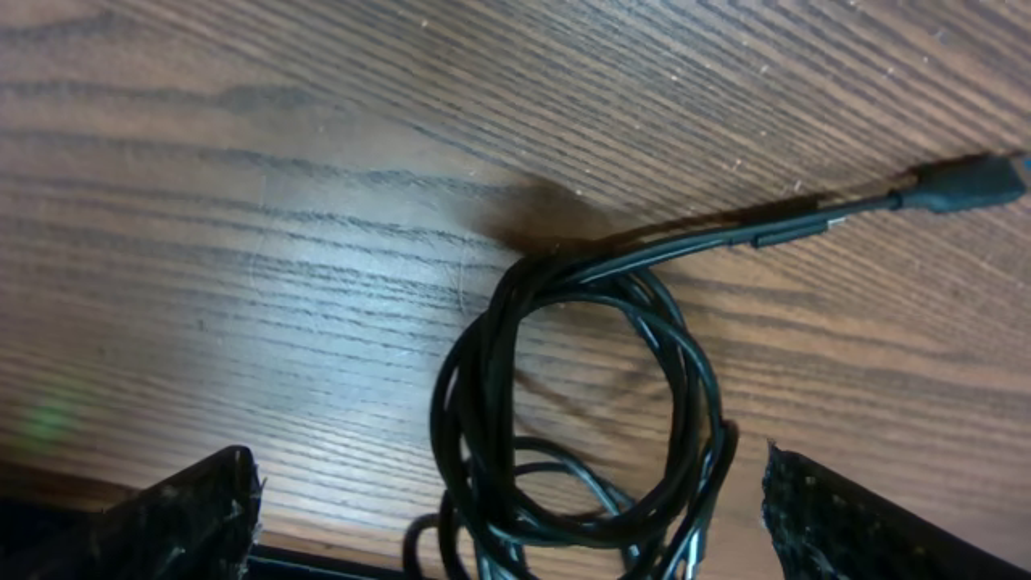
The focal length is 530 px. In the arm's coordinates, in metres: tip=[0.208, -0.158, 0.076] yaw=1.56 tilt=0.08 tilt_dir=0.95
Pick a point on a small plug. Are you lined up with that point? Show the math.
Small plug: pixel (983, 179)
Where the gripper would land: (499, 296)
Gap right in the image: about 0.149 m
Gap up in the image: about 0.030 m
Image right, in the arm's axes = (cos(yaw), sin(yaw)) = (cos(1.56), sin(1.56)) = (0.011, 1.000)
Image up, in the arm's axes = (-sin(yaw), cos(yaw)) = (-1.000, 0.011)
Move = gap right * image right + gap up * image up = 0.149 * (0.011, 1.000) + 0.030 * (-1.000, 0.011) = (-0.028, 0.149) m
Goal = tip + move = (0.208, -0.158) + (-0.028, 0.149) = (0.180, -0.009) m
Distance to move = sqrt((-0.028)^2 + 0.149^2) = 0.152 m
Lined up (within 0.02 m)? 0.152 >= 0.02, so no
